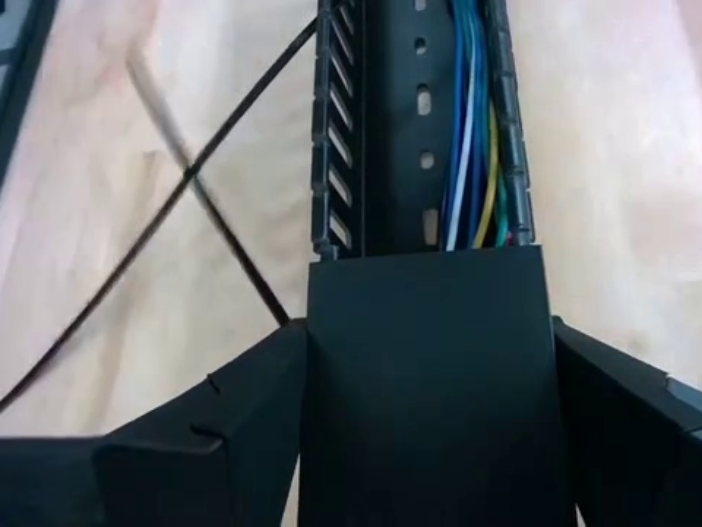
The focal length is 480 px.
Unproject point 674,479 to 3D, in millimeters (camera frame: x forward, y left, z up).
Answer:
(57, -42, -28)

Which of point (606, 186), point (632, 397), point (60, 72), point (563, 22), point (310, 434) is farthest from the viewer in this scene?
point (60, 72)

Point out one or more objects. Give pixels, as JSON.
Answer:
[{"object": "cables", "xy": [468, 132]}]

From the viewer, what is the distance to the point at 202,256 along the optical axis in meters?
0.171

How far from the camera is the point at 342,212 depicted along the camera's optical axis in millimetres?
113

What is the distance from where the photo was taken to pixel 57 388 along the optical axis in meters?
0.168

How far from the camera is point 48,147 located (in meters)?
0.213

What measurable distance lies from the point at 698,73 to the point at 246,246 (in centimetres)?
16.0

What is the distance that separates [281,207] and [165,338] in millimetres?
58

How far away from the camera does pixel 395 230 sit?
4.76 inches

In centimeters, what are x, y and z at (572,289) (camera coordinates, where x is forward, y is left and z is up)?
(13.3, -6.4, -0.7)

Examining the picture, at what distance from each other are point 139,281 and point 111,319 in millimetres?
16

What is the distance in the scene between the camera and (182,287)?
0.169 meters

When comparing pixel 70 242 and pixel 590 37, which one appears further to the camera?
pixel 70 242

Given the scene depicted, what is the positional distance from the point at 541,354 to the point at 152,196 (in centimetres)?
15.7

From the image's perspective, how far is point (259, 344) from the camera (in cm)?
9.1

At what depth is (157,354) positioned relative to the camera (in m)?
0.162

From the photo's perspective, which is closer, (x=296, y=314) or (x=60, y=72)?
(x=296, y=314)
